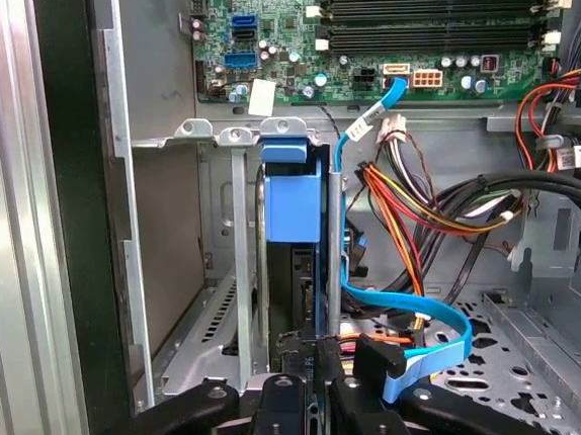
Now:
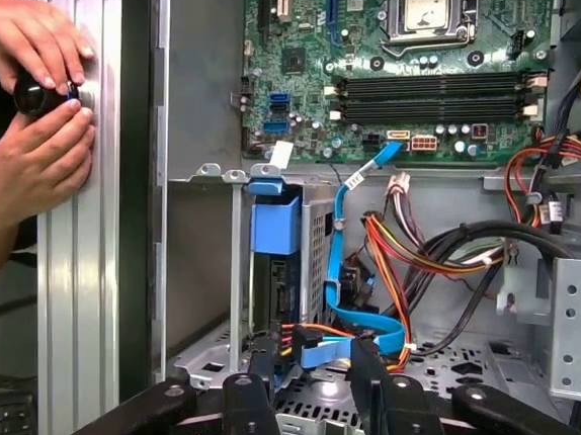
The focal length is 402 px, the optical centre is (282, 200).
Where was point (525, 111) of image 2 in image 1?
[546, 39]
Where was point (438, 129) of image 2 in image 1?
[444, 62]
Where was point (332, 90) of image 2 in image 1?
[317, 11]
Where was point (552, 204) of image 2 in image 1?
[578, 149]
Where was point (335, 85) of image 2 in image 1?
[319, 4]
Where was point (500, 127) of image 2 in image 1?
[509, 59]
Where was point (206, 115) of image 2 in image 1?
[154, 45]
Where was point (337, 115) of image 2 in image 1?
[324, 45]
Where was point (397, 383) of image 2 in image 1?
on the gripper
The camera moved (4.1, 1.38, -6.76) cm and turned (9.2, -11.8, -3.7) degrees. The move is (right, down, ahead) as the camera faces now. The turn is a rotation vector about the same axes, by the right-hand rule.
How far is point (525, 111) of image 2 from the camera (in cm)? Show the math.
Same point in image 1: (546, 39)
Lens distortion: small
Corrected for the turn = (546, 39) rotated by (-9.2, 11.8, 3.7) degrees = (676, 110)
Shift in x = 676 - 525 = 151 px
Pixels from centre = 676 - 282 = 394 px
Depth = (focal length · move right - pixels from centre · move ahead) / shift = (402 · 4.1 - 394 · (-6.76)) / 151 = (1648.2 - (-2663.44)) / 151 = 4311.64 / 151 = 28.6 cm
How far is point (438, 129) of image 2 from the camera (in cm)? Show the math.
Same point in image 1: (444, 62)
Lens distortion: small
Corrected for the turn = (444, 62) rotated by (-9.2, 11.8, 3.7) degrees = (549, 134)
Shift in x = 549 - 438 = 111 px
Pixels from centre = 549 - 282 = 267 px
Depth = (focal length · move right - pixels from centre · move ahead) / shift = (402 · 4.1 - 267 · (-6.76)) / 111 = (1648.2 - (-1804.92)) / 111 = 3453.12 / 111 = 31.1 cm
